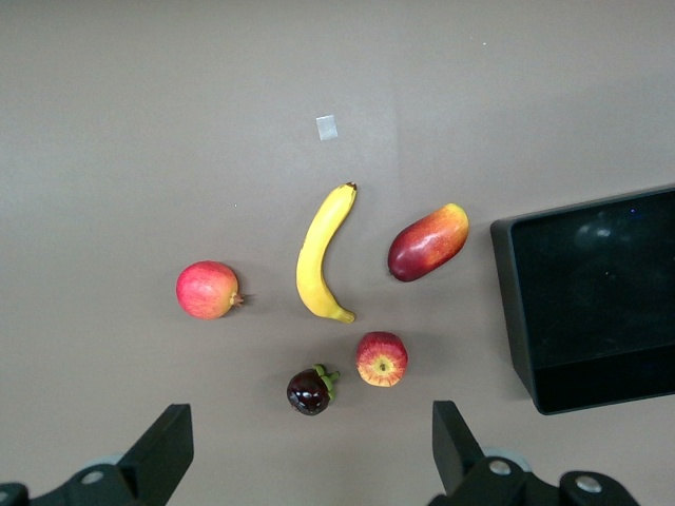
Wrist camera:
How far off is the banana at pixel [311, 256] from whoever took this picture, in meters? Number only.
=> 0.535
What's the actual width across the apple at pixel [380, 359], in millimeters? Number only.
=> 66
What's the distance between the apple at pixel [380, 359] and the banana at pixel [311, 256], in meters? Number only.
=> 0.158
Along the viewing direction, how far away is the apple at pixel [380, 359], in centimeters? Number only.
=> 51.6
